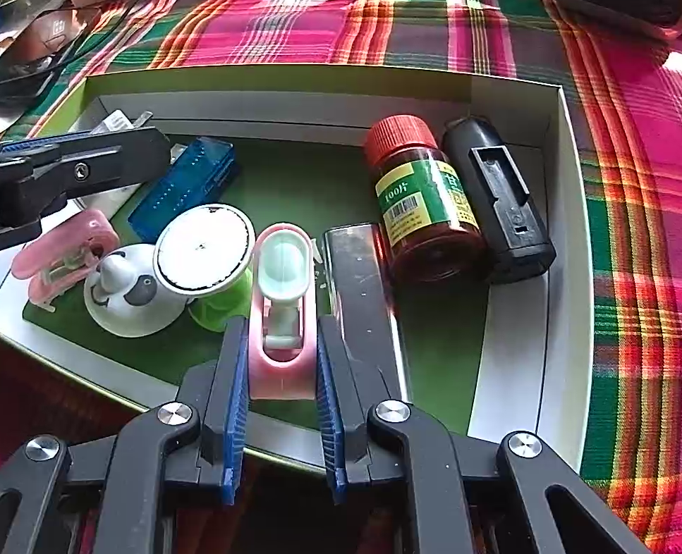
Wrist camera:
Can you tell how far the surface at [218, 455] is from the camera (inches)? A rough figure will do. Digits only.
3
Is it the surface at [151, 60] or the surface at [608, 426] that's farther from the camera?
surface at [151, 60]
How far is the surface at [598, 280] from where the picture was taken (inches)? A rough figure will do. Digits only.
6
Tell me the distance between the surface at [218, 455] and the surface at [151, 60]. (in inches) A rough figure will do. Digits only.
11
